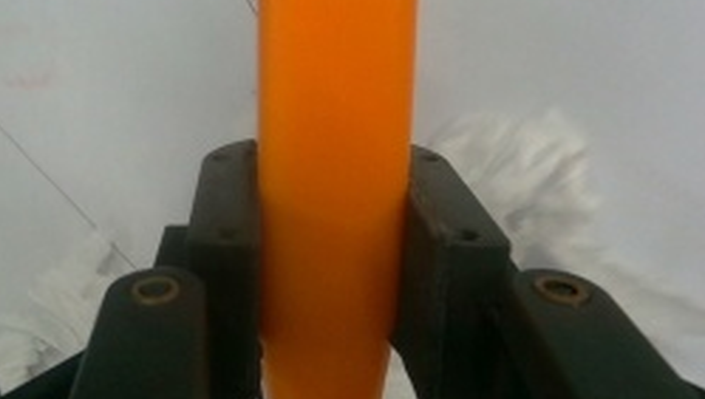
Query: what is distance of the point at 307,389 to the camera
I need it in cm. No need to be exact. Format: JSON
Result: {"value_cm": 10}
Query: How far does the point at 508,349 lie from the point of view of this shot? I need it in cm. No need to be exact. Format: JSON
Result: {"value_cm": 7}
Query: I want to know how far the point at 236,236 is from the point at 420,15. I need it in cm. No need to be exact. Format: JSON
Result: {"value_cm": 15}
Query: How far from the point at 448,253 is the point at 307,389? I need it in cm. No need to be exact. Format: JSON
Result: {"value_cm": 3}
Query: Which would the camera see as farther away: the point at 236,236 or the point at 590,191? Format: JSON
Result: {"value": "point at 590,191"}
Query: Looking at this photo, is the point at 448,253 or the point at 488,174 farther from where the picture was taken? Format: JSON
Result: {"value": "point at 488,174"}
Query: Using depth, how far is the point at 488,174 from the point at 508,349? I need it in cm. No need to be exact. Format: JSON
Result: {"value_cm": 12}
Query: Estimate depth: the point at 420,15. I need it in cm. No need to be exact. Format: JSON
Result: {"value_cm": 21}
